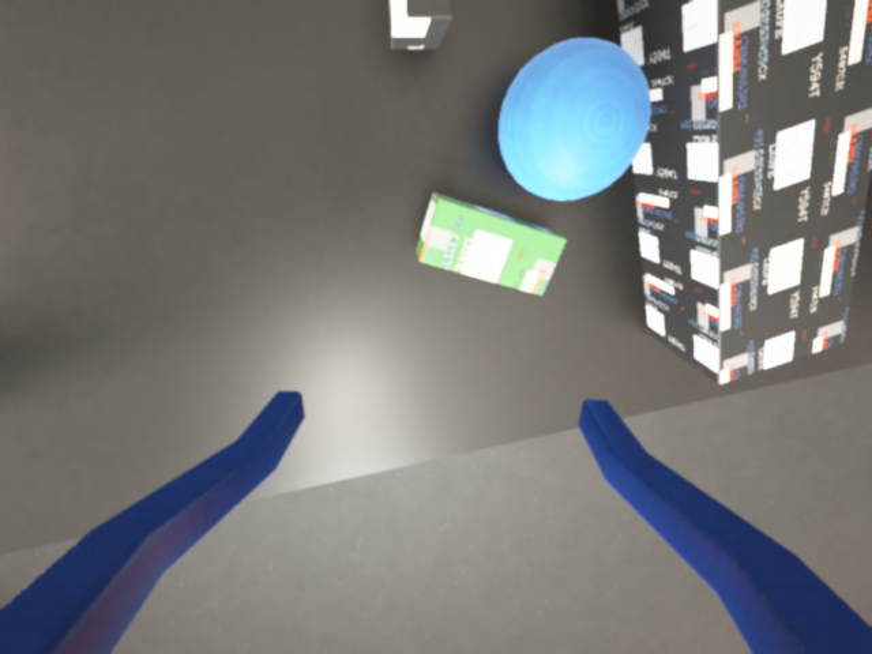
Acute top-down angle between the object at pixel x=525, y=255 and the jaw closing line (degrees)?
~17 deg
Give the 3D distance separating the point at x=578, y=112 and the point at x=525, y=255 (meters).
~0.08 m
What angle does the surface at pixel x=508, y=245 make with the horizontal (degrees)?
~0 deg
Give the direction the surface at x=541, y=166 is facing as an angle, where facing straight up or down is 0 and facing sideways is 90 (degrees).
~52 deg
